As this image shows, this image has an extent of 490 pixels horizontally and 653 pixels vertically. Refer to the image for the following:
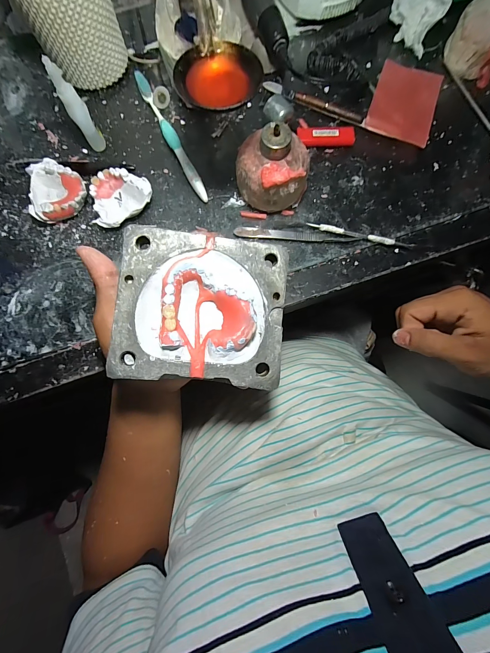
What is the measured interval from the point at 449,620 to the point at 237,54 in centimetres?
40.5

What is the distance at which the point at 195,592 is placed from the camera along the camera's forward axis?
7.51 inches

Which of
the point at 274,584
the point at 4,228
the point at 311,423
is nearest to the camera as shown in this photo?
the point at 274,584

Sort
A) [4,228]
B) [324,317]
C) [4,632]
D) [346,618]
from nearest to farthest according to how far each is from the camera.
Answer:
[346,618]
[4,228]
[324,317]
[4,632]

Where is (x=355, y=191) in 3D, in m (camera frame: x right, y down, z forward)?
(0.129, -0.157, 0.326)

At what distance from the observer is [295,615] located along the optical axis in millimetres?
161

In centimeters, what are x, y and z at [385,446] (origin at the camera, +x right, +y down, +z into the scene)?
(12.2, 10.4, 24.4)

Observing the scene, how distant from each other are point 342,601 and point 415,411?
21.9cm

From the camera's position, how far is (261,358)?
21.9 centimetres

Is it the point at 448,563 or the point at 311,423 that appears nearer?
the point at 448,563

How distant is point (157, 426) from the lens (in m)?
0.27

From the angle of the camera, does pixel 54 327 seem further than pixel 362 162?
No

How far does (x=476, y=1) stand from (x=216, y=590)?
637mm

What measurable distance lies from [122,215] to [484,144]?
43.3cm

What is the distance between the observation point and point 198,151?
1.101 ft

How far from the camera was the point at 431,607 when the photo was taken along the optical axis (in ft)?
0.48

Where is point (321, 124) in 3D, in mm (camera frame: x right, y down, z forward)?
(93, -246, 344)

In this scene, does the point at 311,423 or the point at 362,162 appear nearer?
the point at 311,423

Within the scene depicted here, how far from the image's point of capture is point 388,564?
0.17 m

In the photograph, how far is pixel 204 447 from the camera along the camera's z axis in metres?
0.30

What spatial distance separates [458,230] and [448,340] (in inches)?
6.06

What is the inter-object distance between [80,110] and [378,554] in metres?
0.46

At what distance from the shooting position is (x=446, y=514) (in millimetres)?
185
